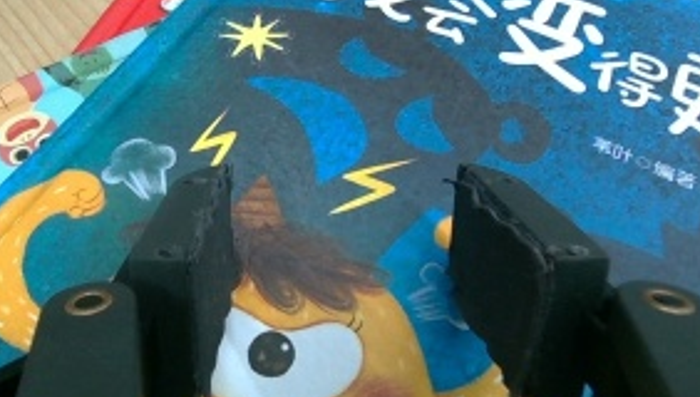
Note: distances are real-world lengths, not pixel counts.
Euclidean the spot at 664,167–the spot at 539,120 - 1.1 in
the spot at 408,107 range from camera - 5.2 in
camera proximity the spot at 539,120 vs the spot at 413,306 - The spot at 413,306
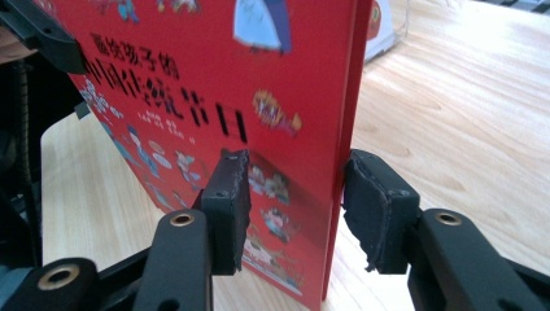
Euclidean the book at 214,97–the spot at 502,91 - 11.9 in
the book at 214,97 range from camera - 3.7 in
camera proximity the spot at 376,46 vs the spot at 165,115 - The spot at 165,115
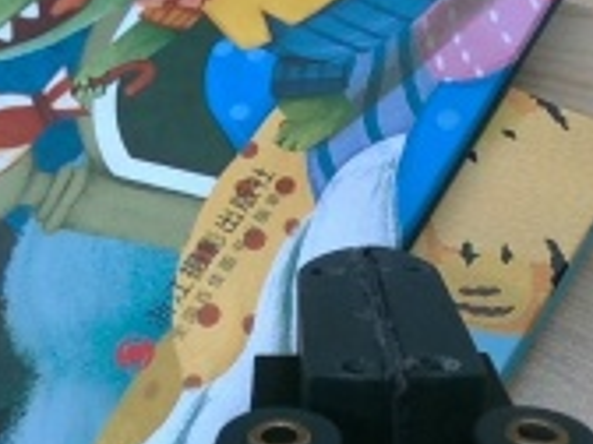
Euclidean the spot at 19,54–the spot at 100,325 - 2.5 in
the spot at 100,325 range from camera - 3.9 in
camera proximity the spot at 15,15 vs the spot at 478,114 - The spot at 478,114
